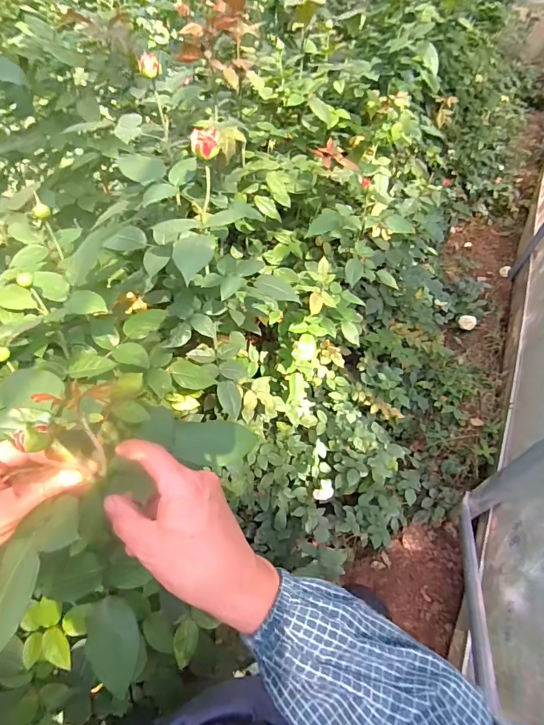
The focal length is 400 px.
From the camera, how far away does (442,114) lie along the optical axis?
3.882ft

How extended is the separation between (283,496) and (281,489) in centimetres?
1.9

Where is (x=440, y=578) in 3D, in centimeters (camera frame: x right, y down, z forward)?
(47.3, 60.8, 113.1)

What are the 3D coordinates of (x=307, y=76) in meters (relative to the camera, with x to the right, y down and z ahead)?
(0.084, -0.676, 0.948)

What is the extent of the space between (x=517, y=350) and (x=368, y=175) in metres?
0.908

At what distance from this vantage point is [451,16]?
150.5 centimetres

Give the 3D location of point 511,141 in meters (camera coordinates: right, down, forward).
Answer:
(1.359, -1.252, 2.276)

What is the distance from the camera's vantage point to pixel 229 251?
0.971 m

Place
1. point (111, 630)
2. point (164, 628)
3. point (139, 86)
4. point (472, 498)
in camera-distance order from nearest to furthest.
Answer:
point (111, 630) < point (164, 628) < point (139, 86) < point (472, 498)

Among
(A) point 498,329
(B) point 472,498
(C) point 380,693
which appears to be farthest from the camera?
(A) point 498,329

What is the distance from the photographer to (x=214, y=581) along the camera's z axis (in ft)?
0.872

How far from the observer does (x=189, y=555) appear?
267mm

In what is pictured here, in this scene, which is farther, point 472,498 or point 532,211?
point 532,211

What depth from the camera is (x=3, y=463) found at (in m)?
0.289

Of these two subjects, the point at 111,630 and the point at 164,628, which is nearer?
the point at 111,630

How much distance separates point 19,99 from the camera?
2.662 ft

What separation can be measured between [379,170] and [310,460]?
33.67 inches

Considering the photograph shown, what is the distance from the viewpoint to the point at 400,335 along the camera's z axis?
133.0 centimetres

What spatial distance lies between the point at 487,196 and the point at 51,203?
7.049ft

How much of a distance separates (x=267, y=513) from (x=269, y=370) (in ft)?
1.250

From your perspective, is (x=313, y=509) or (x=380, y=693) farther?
(x=313, y=509)

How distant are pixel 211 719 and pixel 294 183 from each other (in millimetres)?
917

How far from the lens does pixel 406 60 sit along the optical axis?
1.185m
